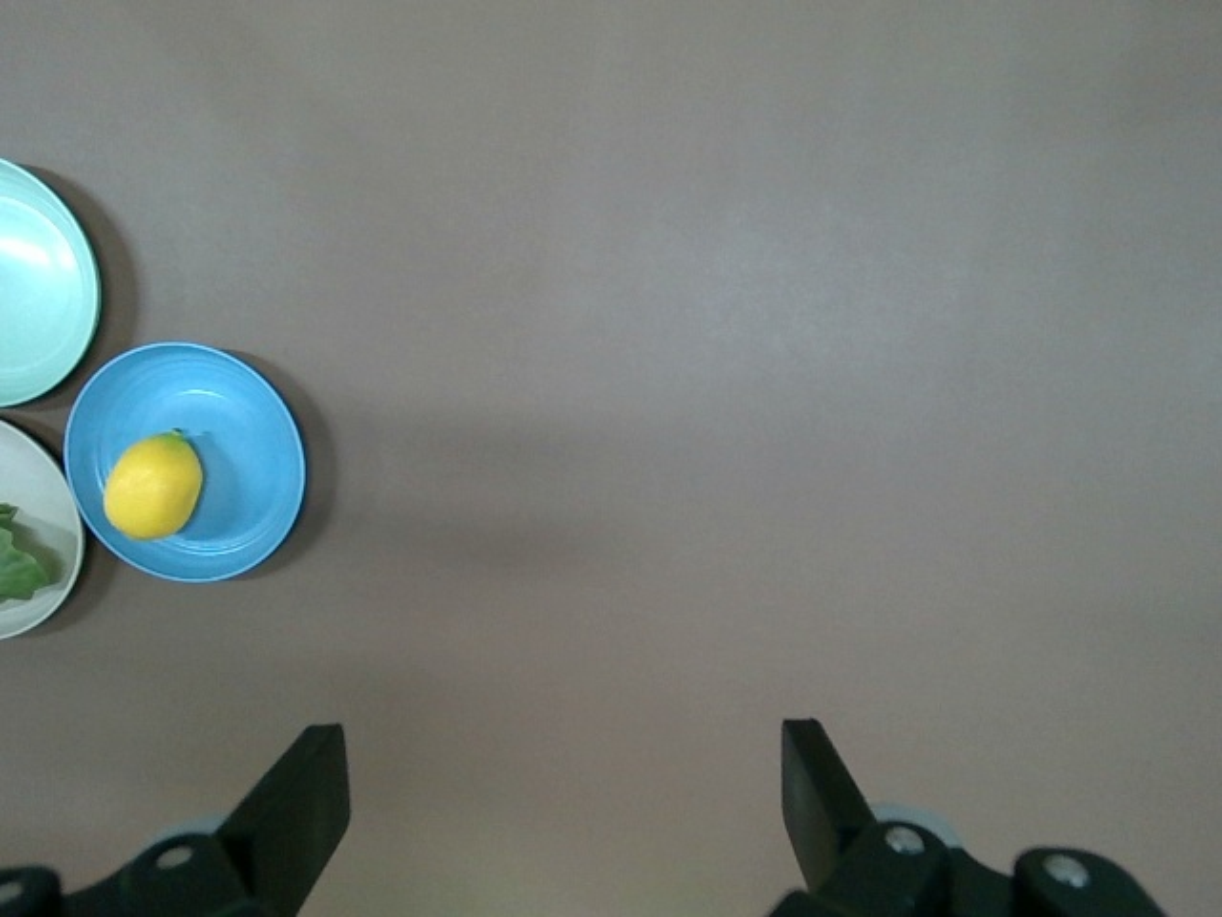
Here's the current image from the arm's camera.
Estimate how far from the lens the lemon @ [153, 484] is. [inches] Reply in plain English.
The lemon @ [153, 484] lies at roughly 21.8 in from the camera.
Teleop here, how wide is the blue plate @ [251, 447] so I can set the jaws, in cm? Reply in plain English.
The blue plate @ [251, 447] measures 19.6 cm across.
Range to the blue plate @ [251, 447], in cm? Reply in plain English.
From the viewpoint of this photo, the blue plate @ [251, 447] is 60.6 cm away.
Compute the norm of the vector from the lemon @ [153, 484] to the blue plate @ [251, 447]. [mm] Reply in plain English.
The vector from the lemon @ [153, 484] to the blue plate @ [251, 447] has a length of 76 mm.
